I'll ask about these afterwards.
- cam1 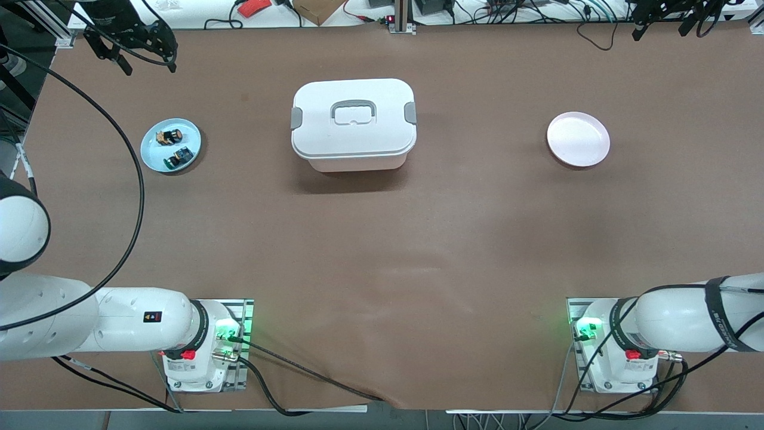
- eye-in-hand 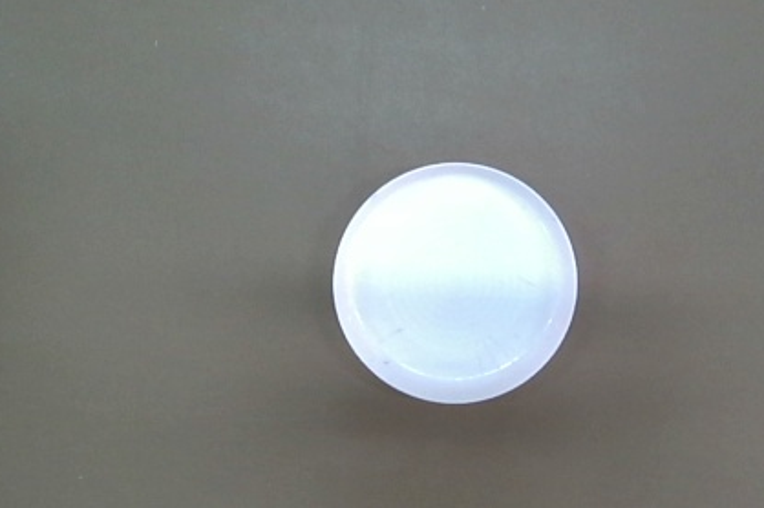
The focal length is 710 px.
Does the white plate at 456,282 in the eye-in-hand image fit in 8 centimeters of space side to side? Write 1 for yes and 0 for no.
0
